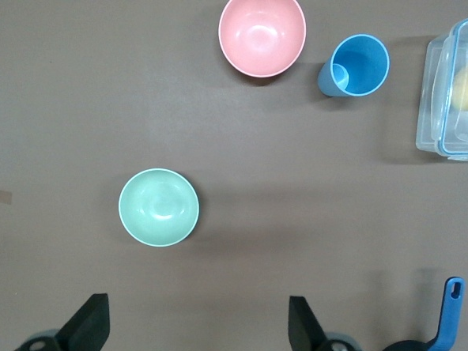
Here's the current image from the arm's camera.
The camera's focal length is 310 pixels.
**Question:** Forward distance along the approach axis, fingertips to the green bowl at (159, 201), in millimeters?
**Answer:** 399 millimeters

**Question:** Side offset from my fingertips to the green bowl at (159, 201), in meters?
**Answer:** Left: 0.100 meters

